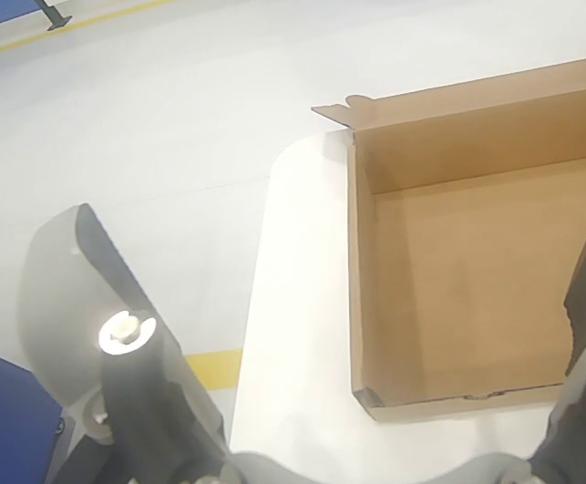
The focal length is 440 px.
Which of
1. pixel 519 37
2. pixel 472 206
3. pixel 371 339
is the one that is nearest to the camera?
pixel 371 339

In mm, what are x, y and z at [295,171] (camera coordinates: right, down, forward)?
(3, -75, 470)

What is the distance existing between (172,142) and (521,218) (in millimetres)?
1715

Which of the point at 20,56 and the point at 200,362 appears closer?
the point at 200,362

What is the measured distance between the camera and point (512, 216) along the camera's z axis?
34.7 centimetres

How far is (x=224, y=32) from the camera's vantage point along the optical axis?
233.4 cm

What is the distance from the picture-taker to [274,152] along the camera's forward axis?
162.5 cm

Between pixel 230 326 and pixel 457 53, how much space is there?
4.315 feet

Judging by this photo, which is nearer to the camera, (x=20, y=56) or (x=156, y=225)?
(x=156, y=225)

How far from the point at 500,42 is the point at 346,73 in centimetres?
63.3

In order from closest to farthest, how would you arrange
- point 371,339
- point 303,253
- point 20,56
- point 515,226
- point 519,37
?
1. point 371,339
2. point 515,226
3. point 303,253
4. point 519,37
5. point 20,56

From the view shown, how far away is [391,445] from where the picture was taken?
0.288 metres

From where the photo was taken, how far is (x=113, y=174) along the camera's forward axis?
73.64 inches

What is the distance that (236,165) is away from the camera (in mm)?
1654

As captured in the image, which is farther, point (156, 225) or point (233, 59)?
point (233, 59)

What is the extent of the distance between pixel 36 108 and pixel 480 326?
273.0 centimetres

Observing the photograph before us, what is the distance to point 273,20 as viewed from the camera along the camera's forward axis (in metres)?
2.244

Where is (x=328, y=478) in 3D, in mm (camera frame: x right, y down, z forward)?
(23, 153, 292)

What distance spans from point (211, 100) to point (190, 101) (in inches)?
4.45

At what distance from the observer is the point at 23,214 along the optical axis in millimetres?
1907

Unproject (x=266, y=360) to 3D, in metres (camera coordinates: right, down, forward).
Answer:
(-0.020, 0.092, 0.357)

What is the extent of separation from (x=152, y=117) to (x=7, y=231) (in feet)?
2.364

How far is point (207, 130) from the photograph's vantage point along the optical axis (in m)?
1.846
